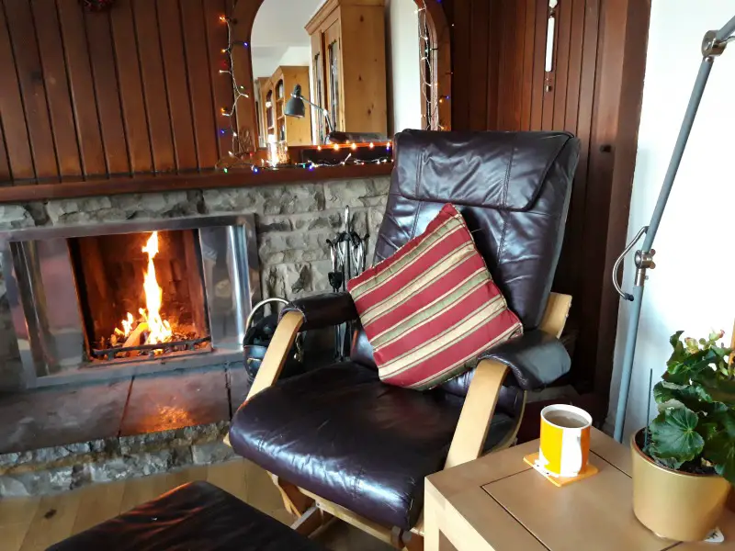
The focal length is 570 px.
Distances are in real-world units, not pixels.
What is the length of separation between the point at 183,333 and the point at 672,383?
2.18m

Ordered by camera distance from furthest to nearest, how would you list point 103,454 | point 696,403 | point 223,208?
point 223,208, point 103,454, point 696,403

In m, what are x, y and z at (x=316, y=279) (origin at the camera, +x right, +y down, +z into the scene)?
(-0.22, 0.02, 2.49)

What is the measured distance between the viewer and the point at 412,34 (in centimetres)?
263

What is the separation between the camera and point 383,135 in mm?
2695

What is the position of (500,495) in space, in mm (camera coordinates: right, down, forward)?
(241, 399, 1026)

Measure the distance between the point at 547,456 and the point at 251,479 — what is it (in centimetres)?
116

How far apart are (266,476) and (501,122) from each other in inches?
67.6

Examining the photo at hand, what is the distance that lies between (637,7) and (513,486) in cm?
141

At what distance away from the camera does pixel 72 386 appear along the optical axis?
234 centimetres

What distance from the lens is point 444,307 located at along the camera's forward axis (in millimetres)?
1592

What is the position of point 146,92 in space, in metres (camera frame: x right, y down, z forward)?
(-0.86, -0.71, 2.20)

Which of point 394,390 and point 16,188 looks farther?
point 16,188

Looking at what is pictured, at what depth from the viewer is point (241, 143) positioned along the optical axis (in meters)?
2.32

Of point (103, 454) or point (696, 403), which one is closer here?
point (696, 403)

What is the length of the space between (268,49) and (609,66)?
147 cm

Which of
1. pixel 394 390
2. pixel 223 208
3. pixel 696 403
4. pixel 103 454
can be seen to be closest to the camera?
pixel 696 403

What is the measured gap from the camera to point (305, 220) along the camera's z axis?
2383mm

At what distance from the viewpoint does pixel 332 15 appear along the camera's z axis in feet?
8.84

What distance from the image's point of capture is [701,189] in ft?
4.96

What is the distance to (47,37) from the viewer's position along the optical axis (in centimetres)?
207

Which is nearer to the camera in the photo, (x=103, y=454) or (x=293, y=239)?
(x=103, y=454)

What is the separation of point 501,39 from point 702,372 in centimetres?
193
